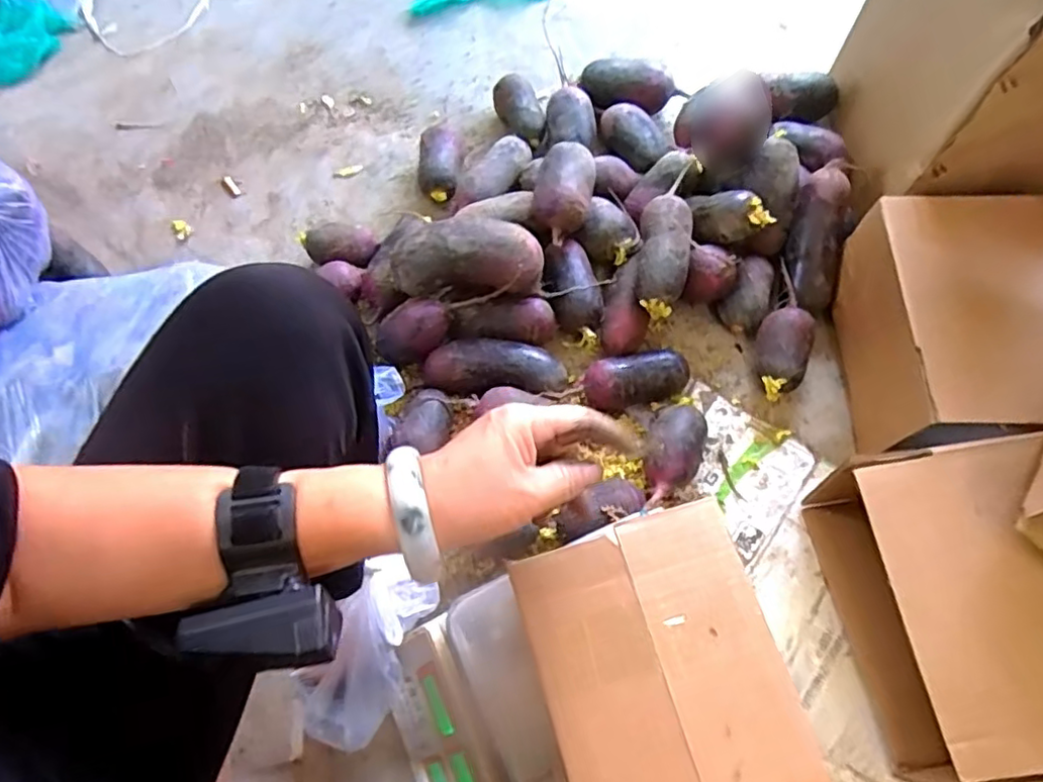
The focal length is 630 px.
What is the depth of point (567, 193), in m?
0.733
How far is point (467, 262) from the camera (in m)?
0.675
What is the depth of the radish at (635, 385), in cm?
72.6
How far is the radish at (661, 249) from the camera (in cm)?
72.5
